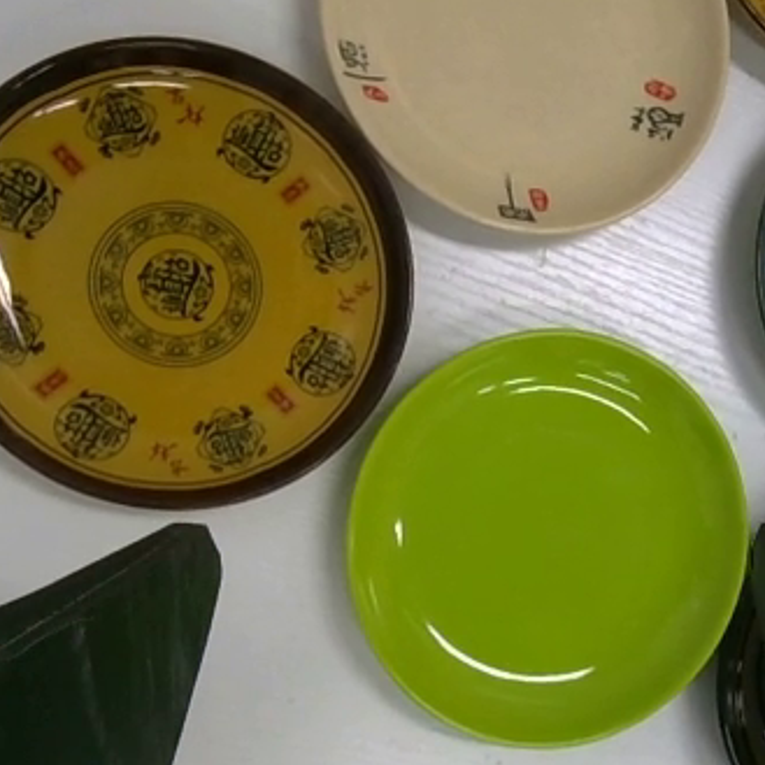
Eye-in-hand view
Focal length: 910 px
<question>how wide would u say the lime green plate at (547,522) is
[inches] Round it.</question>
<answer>6 inches.</answer>
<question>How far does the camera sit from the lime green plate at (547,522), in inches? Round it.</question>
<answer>13 inches.</answer>
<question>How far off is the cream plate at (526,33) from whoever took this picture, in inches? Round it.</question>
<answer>13 inches.</answer>
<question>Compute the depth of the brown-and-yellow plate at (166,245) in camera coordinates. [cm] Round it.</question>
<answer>30 centimeters.</answer>
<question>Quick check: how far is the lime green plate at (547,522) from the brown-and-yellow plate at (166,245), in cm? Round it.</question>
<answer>16 centimeters.</answer>
